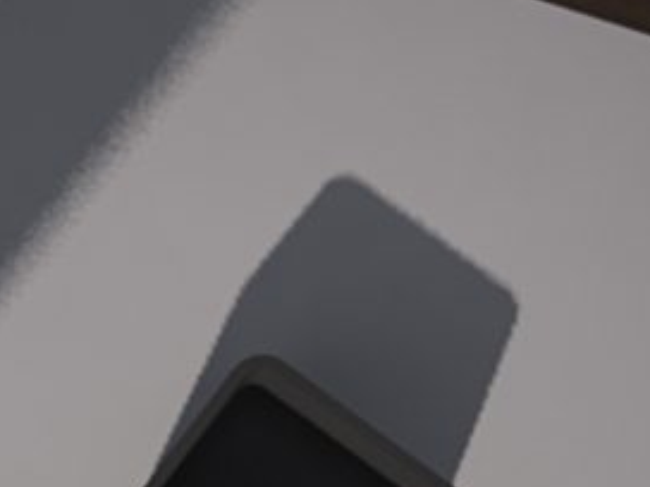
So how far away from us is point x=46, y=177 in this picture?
39.3cm.
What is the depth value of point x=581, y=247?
42.9cm.
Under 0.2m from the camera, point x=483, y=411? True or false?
False.
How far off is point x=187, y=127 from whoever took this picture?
41.3cm.
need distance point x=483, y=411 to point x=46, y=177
25.5cm.
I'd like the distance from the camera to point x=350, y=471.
37.0cm.
